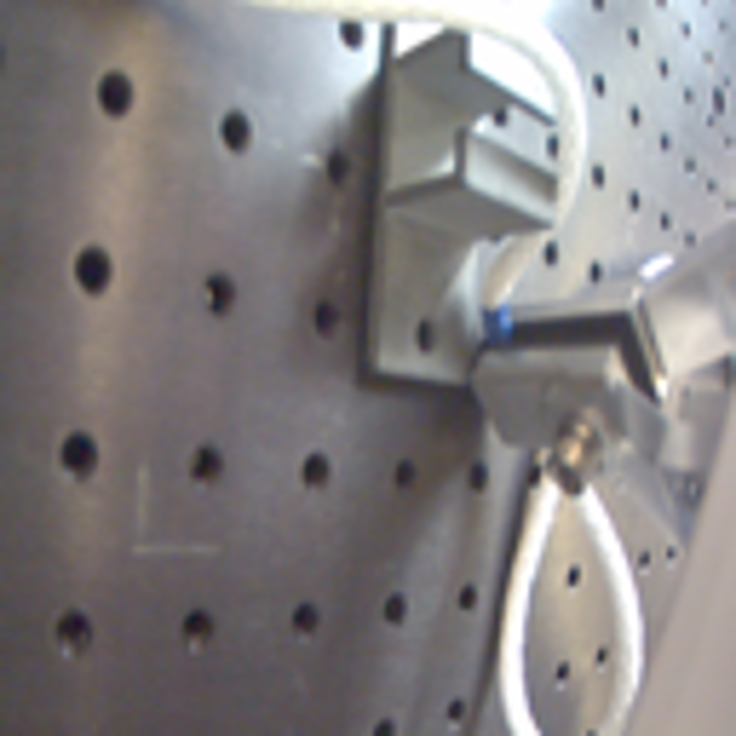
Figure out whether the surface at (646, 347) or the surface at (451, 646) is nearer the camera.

the surface at (646, 347)

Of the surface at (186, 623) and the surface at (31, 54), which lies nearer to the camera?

the surface at (31, 54)

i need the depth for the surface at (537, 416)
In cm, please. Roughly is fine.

approx. 13 centimeters

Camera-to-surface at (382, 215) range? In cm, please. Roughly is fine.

approx. 13 centimeters

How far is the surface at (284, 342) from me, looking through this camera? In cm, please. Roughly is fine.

approx. 12 centimeters

